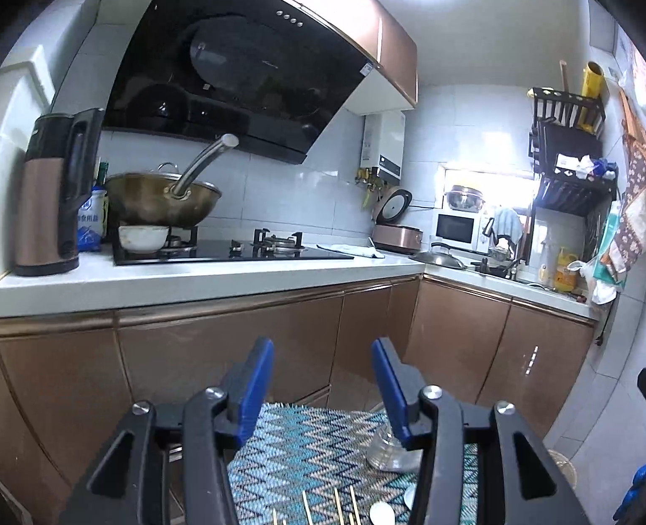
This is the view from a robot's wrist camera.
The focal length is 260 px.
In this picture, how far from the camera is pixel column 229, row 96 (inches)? The depth is 26.5 in.
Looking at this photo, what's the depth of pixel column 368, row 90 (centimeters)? 111.2 cm.
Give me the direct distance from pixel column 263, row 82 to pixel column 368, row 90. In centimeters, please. Around 65.9 cm, point to point.
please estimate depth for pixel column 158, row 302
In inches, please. The camera is 13.7 in from pixel column 158, row 302.
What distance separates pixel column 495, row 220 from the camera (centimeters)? That's 115.5 cm.
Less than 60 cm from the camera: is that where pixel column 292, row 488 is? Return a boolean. True
